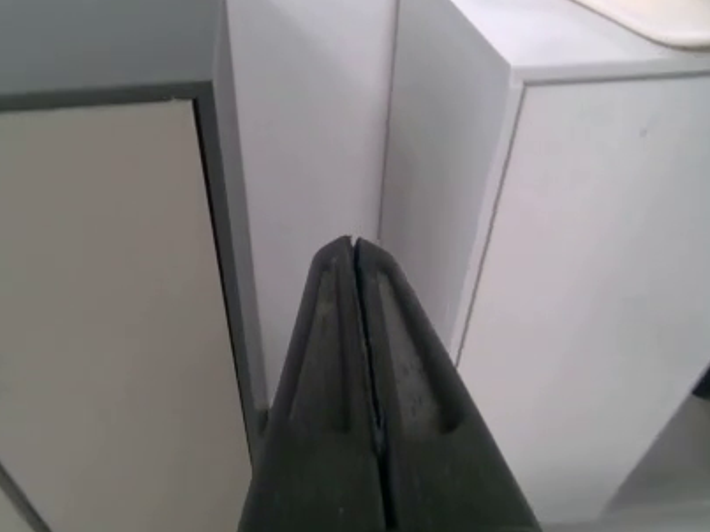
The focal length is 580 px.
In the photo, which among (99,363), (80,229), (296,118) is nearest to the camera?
(80,229)

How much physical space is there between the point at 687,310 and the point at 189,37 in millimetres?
416

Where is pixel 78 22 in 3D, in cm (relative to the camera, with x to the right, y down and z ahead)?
(-17.7, -15.6, 35.6)

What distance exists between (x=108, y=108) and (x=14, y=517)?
0.468m

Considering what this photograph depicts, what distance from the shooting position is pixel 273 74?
1.834 feet

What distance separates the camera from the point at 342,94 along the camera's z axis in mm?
584

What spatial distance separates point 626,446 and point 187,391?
445 mm

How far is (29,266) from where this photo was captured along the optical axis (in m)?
0.344

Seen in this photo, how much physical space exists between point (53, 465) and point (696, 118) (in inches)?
21.88

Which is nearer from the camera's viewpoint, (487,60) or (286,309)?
(487,60)

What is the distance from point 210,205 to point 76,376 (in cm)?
18.8

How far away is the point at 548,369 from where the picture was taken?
493mm

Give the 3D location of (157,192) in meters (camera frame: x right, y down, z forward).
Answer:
(-0.114, -0.042, 0.326)

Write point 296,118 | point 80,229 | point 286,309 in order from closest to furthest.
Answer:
point 80,229 < point 296,118 < point 286,309

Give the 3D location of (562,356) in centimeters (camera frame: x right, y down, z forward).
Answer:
(16.9, 7.5, 48.4)

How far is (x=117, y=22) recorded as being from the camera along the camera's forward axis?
0.357m

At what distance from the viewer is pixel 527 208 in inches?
14.77

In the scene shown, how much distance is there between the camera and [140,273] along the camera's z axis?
362 millimetres

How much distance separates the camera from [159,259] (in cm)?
35.7

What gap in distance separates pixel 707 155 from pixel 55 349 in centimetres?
44.9

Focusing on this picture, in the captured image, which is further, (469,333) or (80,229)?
(469,333)

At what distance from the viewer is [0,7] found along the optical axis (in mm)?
376
